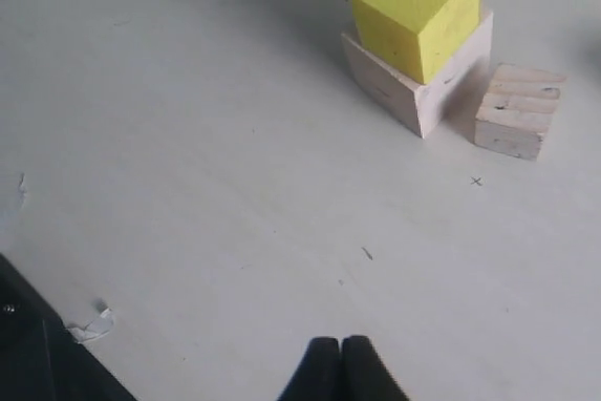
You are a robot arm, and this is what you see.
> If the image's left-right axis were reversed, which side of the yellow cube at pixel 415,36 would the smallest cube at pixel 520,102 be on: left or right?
left
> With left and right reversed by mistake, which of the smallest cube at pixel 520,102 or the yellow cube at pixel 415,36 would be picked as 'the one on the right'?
the yellow cube
